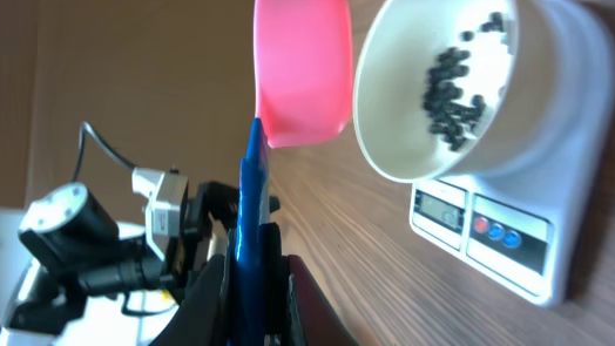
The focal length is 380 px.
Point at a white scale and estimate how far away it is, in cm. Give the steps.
Pixel: (501, 216)
Edges: (473, 267), (612, 39)
Apparent span = sqrt((612 - 473)^2 + (267 - 39)^2) = 267 px
Real span ≈ 19.0 cm
Distance from the camera = focal length * real span / apparent span = 380 * 19.0 / 267 = 27.0 cm
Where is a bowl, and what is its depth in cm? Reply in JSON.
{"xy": [441, 4], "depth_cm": 31.3}
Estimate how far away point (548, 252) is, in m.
0.250
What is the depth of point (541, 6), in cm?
24.8
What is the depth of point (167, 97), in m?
1.007
